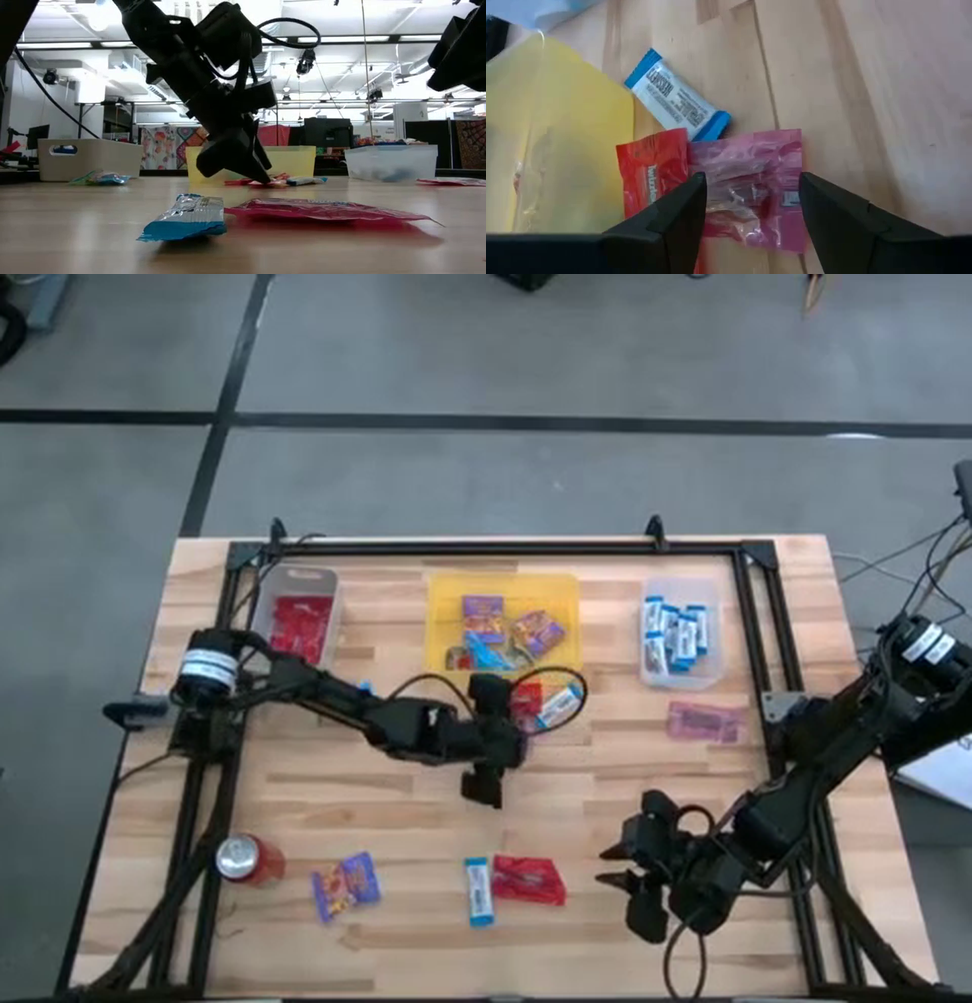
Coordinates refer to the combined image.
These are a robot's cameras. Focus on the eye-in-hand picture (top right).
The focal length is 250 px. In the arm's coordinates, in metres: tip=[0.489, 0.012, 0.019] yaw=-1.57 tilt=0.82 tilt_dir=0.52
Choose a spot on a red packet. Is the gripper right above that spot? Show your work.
Red packet: pixel (650, 179)
Going straight down, the gripper lands at: (762, 185)
Error right in the image ~ -0.062 m
Error up in the image ~ 0.007 m
Image right, in the arm's axes = (cos(yaw), sin(yaw)) = (cos(-1.57), sin(-1.57)) = (0.001, -1.000)
Image up, in the arm's axes = (-sin(yaw), cos(yaw)) = (1.000, 0.001)
Move = error right * image right + error up * image up = -0.062 * (0.001, -1.000) + 0.007 * (1.000, 0.001) = (0.007, 0.062) m
Goal = tip + move = (0.489, 0.012) + (0.007, 0.062) = (0.496, 0.074) m
Distance to move = sqrt(0.007**2 + 0.062**2) = 0.062 m
Lined up (within 0.02 m)? 0.062 >= 0.02, so no
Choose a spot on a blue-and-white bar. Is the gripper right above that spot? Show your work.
Blue-and-white bar: pixel (676, 96)
Going straight down, the gripper lands at: (762, 185)
Error right in the image ~ -0.051 m
Error up in the image ~ 0.058 m
Image right, in the arm's axes = (cos(yaw), sin(yaw)) = (cos(-1.57), sin(-1.57)) = (0.001, -1.000)
Image up, in the arm's axes = (-sin(yaw), cos(yaw)) = (1.000, 0.001)
Move = error right * image right + error up * image up = -0.051 * (0.001, -1.000) + 0.058 * (1.000, 0.001) = (0.058, 0.051) m
Goal = tip + move = (0.489, 0.012) + (0.058, 0.051) = (0.547, 0.063) m
Distance to move = sqrt(0.058**2 + 0.051**2) = 0.077 m
Lined up (within 0.02 m)? 0.077 >= 0.02, so no
